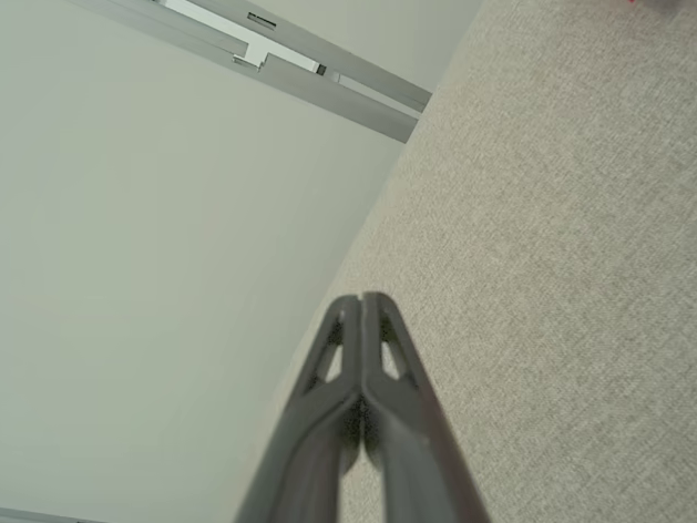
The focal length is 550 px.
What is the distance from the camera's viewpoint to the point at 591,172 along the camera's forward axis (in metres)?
0.22

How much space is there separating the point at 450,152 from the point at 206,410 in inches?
31.35

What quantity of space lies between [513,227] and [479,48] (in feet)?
0.54

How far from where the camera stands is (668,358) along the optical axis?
0.17m

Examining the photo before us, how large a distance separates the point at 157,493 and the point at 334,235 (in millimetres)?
667

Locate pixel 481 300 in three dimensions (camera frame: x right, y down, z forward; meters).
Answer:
(0.062, 0.018, 0.255)

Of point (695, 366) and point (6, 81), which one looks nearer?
point (695, 366)

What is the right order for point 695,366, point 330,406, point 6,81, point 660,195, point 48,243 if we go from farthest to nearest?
point 48,243, point 6,81, point 660,195, point 695,366, point 330,406

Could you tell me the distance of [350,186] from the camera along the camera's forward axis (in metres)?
0.79

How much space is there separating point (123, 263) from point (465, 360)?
0.67 m

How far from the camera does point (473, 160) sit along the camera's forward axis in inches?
12.00

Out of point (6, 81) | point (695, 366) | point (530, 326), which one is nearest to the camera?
point (695, 366)

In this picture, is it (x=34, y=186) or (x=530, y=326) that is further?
(x=34, y=186)

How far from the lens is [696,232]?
0.17m

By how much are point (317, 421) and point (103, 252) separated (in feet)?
2.58

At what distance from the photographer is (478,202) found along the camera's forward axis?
11.30 inches

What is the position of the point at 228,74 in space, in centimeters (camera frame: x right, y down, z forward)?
(-15.1, -23.5, 68.7)

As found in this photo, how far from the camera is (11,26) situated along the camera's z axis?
0.61 metres

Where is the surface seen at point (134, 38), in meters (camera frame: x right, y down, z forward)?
(-0.254, -0.265, 0.643)

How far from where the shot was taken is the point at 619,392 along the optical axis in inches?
6.97

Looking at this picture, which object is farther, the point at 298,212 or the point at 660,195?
the point at 298,212

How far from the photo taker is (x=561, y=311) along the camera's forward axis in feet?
0.69

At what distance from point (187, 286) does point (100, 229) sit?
0.498 ft
